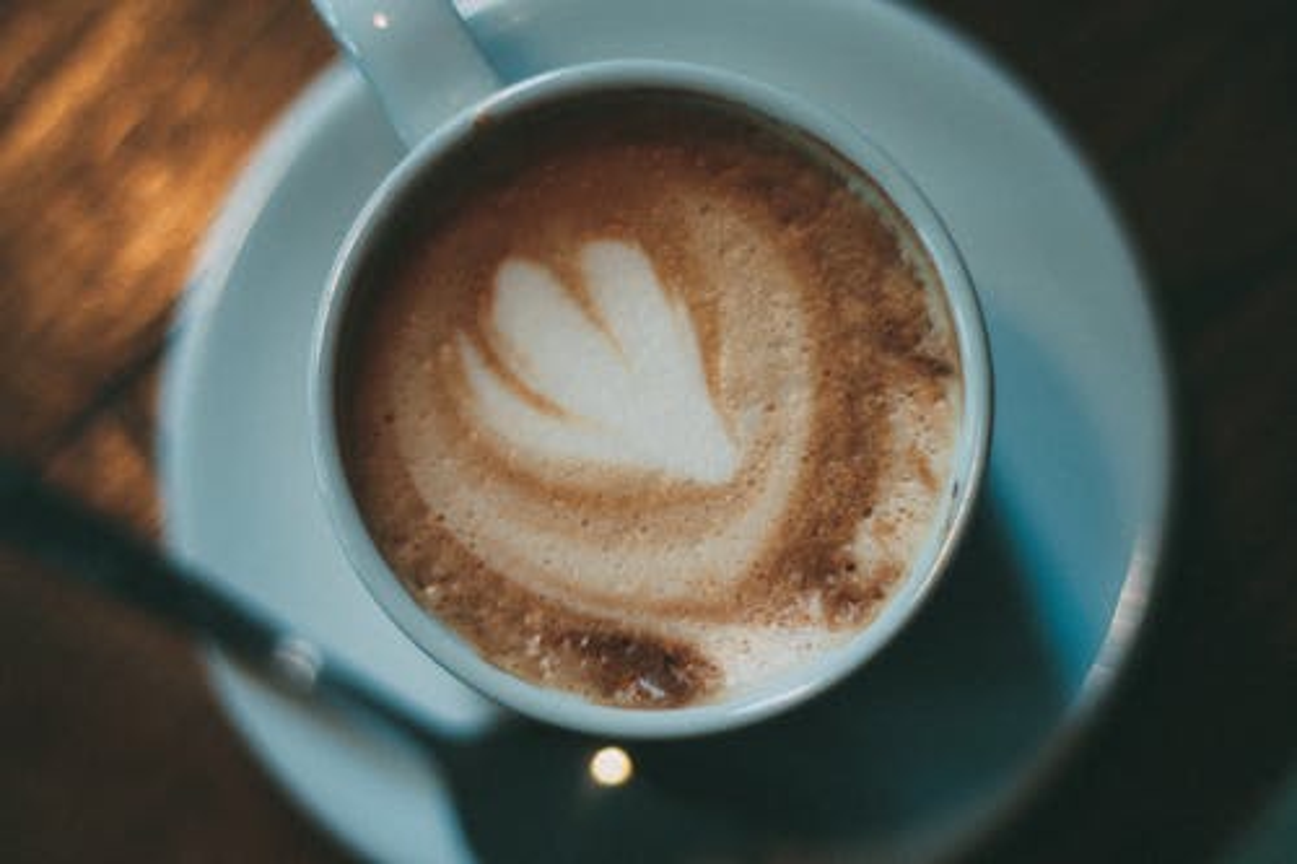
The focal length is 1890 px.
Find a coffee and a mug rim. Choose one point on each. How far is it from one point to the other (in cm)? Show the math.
Coffee: at (649, 398), depth ≈ 25.2 cm
Mug rim: at (776, 683), depth ≈ 23.8 cm
Difference across the image ≈ 4.0 cm
Depth difference = 25.2 − 23.8 = 1.4 cm
Distance = √(difference across the image² + depth difference²) = √(4.0² + 1.4²) = 4.2 cm
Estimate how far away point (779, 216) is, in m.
0.255
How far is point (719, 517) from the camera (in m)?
0.251
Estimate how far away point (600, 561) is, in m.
0.251
